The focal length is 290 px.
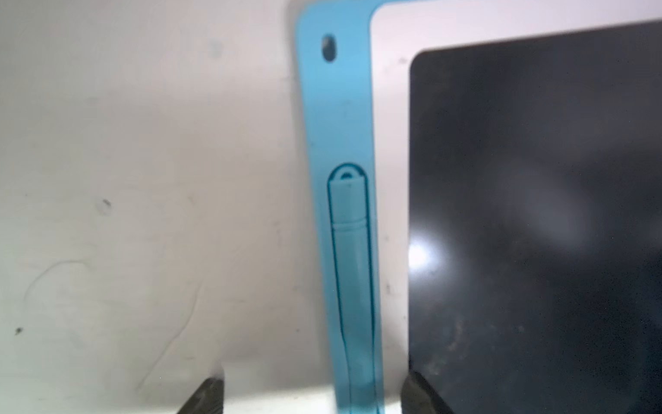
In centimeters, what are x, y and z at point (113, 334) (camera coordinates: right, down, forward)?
(-5.6, 3.1, 7.0)

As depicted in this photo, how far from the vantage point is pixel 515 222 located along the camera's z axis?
0.075 m

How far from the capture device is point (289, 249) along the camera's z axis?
0.068 m

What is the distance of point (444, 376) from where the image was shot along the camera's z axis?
0.282 feet

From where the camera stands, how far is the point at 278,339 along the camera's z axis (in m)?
0.076

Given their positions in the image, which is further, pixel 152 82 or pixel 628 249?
pixel 628 249

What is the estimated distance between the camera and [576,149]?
2.81 inches

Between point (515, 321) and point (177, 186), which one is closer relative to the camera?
point (177, 186)

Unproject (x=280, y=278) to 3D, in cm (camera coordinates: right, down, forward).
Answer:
(-1.3, 1.7, 7.0)

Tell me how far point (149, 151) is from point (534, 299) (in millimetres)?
101

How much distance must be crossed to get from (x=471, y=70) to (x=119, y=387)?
11.5cm

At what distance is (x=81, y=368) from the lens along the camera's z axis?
0.072 m

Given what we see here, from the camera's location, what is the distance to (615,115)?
0.230 ft

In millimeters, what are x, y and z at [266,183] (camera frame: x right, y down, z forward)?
(-14, -5, 63)

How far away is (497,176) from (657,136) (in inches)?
1.45

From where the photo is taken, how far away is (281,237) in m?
0.067

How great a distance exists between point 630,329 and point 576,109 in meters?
0.065

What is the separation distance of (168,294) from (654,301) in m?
0.131

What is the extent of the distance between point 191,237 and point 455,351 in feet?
0.253

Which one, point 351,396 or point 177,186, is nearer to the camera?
point 177,186

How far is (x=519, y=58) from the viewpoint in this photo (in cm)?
6.4
